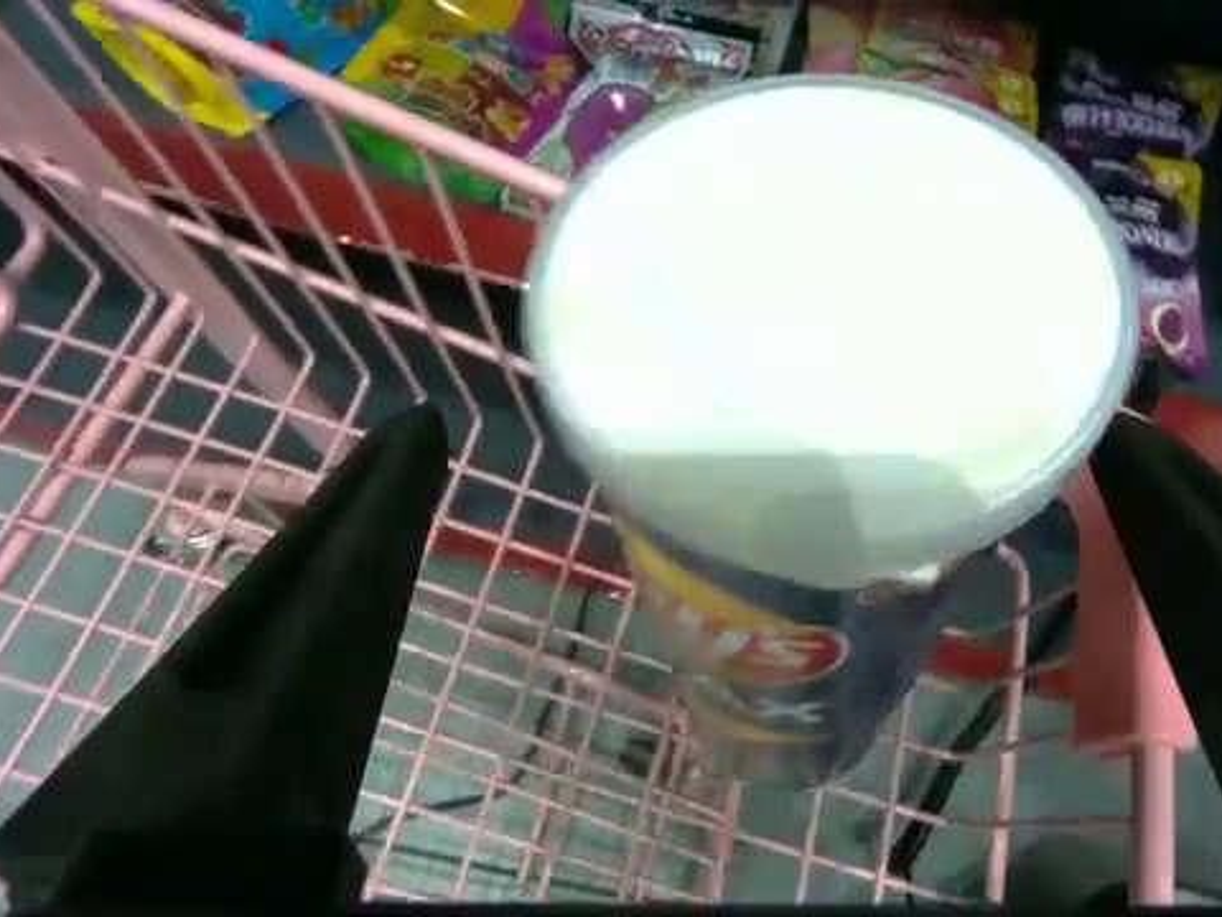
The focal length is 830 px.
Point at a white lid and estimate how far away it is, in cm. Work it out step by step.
Pixel: (833, 296)
Endpoints: (552, 215), (1096, 432)
Apparent span = sqrt((1096 - 552)^2 + (432 - 215)^2) = 586 px
True span: about 6.6 cm
Depth = focal length * true span / apparent span = 830 * 6.6 / 586 = 9.3 cm
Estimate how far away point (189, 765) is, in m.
0.071
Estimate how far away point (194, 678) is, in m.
0.082
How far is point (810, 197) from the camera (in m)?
0.100
